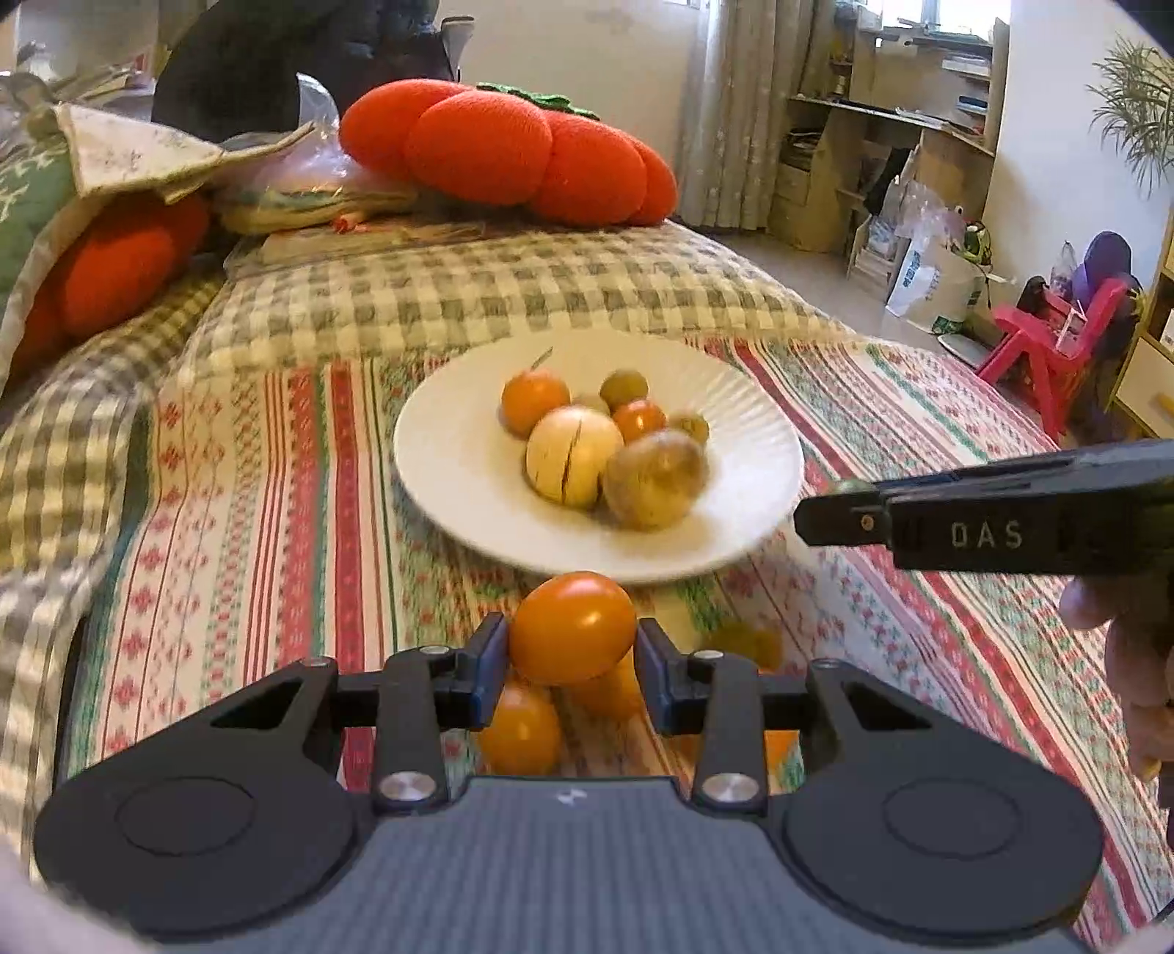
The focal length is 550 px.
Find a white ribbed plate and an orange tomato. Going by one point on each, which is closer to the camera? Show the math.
White ribbed plate: pixel (458, 461), depth ≈ 27.8 cm
Orange tomato: pixel (572, 627), depth ≈ 14.2 cm
Comparison: 14.2 < 27.8
Answer: orange tomato
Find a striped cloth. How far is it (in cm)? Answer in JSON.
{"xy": [275, 541], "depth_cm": 26.8}
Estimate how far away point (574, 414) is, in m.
0.276
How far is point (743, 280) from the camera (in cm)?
44.0
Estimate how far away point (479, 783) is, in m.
0.062
